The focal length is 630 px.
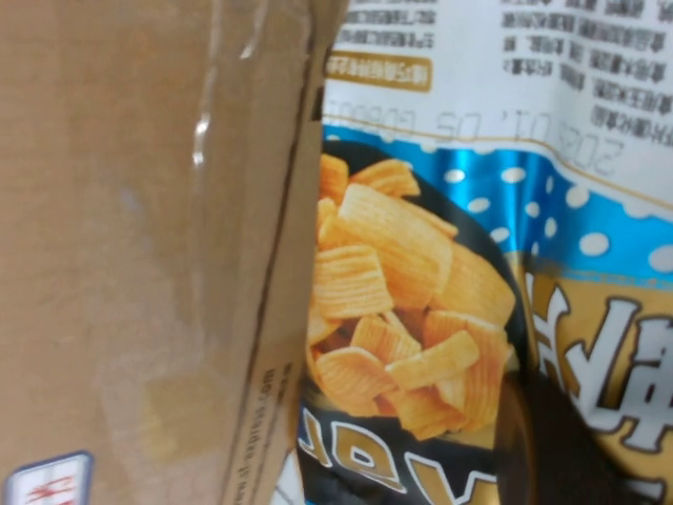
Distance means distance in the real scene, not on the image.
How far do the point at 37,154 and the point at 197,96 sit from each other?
4.0 centimetres

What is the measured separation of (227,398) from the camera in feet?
0.804

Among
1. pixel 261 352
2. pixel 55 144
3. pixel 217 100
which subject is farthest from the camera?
pixel 261 352

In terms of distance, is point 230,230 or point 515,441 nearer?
point 515,441

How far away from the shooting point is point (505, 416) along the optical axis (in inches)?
4.23

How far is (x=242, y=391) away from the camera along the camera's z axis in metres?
0.250

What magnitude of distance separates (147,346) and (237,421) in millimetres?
76

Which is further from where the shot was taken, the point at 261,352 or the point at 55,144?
the point at 261,352

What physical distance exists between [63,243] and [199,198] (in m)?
0.038

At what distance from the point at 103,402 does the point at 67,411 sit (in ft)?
0.037

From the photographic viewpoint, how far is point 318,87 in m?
0.181

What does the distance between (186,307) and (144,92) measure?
0.075 metres

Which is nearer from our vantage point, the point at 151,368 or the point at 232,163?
the point at 232,163

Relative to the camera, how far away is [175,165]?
0.542 ft

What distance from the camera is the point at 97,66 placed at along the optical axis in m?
0.137

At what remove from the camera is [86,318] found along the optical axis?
0.573 ft

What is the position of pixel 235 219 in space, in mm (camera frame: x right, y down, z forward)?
(-30, -13, 192)

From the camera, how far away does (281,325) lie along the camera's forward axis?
242mm

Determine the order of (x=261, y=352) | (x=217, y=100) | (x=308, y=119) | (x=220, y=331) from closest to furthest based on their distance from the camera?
(x=217, y=100)
(x=308, y=119)
(x=220, y=331)
(x=261, y=352)

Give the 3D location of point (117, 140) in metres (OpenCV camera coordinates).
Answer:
(-0.051, -0.029, 0.150)

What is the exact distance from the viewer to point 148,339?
0.641ft

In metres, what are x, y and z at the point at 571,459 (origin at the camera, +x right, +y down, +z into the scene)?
(0.030, 0.025, 0.082)

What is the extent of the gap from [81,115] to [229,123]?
0.040m
